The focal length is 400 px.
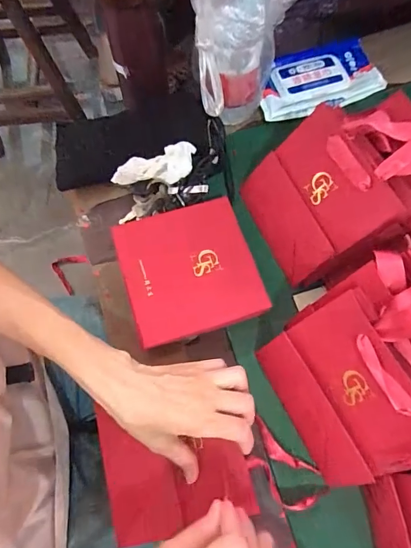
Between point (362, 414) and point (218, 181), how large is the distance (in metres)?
0.29

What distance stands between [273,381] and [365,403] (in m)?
0.09

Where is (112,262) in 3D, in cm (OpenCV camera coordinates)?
(-11.2, -1.3, 47.1)

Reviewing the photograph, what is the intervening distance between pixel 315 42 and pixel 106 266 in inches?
15.63

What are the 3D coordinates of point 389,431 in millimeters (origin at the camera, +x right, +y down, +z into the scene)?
(148, 127, 329)

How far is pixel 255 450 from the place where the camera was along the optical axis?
395 mm

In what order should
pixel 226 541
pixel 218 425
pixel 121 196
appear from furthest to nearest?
pixel 121 196
pixel 218 425
pixel 226 541

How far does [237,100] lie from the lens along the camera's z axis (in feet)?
1.56

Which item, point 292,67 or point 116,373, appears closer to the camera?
point 116,373

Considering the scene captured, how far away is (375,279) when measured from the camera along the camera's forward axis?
1.090 ft

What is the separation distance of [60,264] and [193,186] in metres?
0.61

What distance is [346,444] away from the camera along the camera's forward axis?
0.35 m

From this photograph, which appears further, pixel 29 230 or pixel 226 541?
pixel 29 230

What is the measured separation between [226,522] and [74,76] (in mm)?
1255

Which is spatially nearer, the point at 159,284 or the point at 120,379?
the point at 120,379

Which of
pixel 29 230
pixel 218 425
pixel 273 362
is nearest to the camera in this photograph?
pixel 218 425

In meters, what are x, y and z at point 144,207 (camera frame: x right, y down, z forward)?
(-0.077, -0.082, 0.490)

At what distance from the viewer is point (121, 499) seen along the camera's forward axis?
37.4 centimetres

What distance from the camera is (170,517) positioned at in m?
0.37

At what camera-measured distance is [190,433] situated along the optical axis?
33.7 cm

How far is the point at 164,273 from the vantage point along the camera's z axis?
0.43 meters

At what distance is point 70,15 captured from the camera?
1.07m

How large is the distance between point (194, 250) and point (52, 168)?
0.78m
